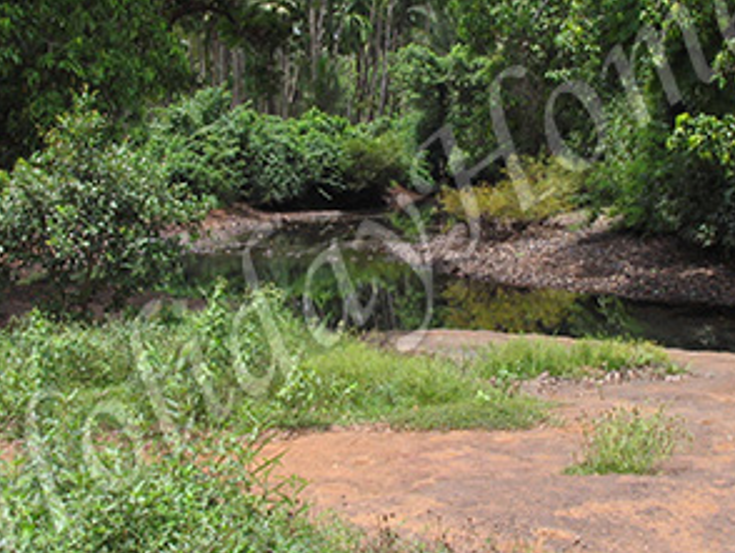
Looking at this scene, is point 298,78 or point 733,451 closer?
point 733,451

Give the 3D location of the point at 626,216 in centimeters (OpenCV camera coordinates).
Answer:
(487, -113, 2018)

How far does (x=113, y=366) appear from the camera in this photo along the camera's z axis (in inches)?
313

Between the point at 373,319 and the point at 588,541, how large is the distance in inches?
386

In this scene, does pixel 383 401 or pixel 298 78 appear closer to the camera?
pixel 383 401

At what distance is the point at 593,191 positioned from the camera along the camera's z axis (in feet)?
71.3

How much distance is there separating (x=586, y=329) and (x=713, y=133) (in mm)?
3055

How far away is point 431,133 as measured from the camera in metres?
31.0

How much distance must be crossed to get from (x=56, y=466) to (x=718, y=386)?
595cm

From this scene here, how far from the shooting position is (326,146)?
1295 inches

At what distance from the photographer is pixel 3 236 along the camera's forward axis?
386 inches

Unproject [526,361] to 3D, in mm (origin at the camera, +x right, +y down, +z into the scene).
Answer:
(1379, 732, 9367)

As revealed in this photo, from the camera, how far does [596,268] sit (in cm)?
1889

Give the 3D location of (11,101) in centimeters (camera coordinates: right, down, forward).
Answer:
(-395, -196, 1233)

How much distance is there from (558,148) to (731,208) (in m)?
4.60

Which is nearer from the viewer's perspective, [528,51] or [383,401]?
[383,401]

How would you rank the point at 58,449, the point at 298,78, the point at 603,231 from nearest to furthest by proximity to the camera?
1. the point at 58,449
2. the point at 603,231
3. the point at 298,78

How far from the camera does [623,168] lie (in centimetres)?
2005

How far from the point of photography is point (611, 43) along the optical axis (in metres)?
14.8

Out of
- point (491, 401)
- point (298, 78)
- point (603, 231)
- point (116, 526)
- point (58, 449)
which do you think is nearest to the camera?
point (116, 526)

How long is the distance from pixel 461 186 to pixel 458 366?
57.3 ft

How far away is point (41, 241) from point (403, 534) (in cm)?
627

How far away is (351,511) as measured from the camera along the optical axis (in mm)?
5154
